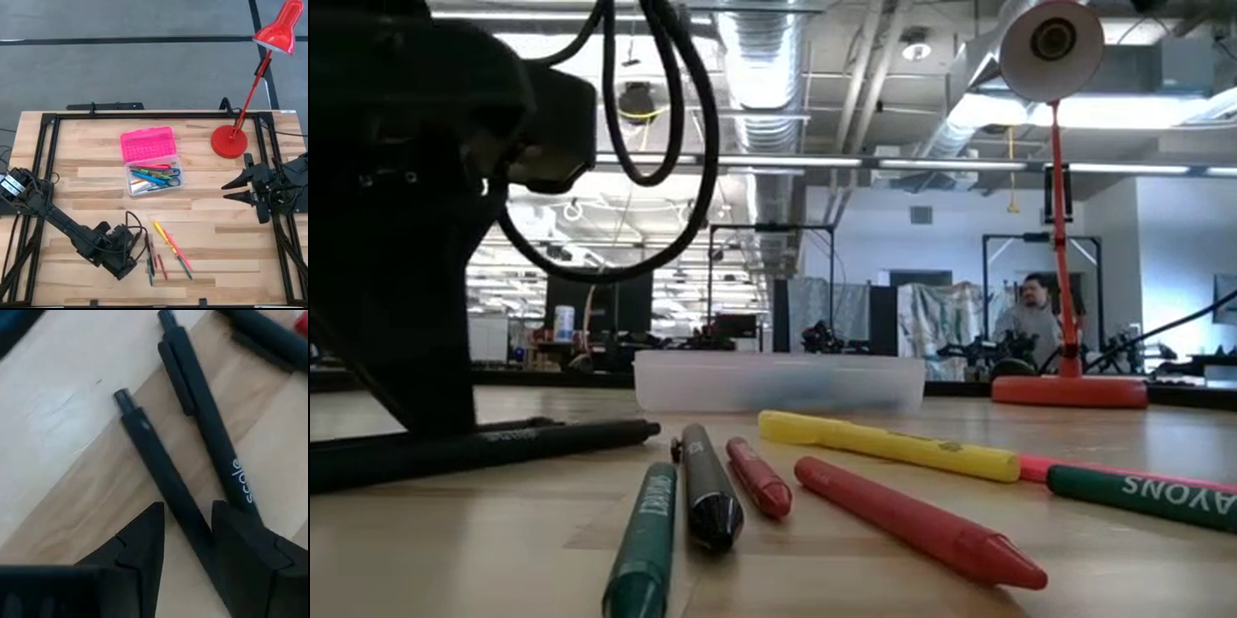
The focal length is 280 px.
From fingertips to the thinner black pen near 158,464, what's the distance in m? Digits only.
0.024
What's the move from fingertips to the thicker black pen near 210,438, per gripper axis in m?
0.008 to the right, 0.029 up, 0.008 forward
